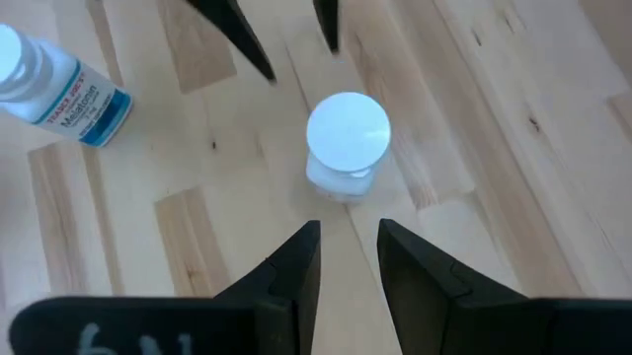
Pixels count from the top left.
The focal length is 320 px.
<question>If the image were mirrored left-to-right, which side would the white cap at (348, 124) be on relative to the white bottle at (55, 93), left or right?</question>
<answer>left</answer>
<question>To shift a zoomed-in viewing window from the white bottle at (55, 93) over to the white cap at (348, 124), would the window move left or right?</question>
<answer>right</answer>
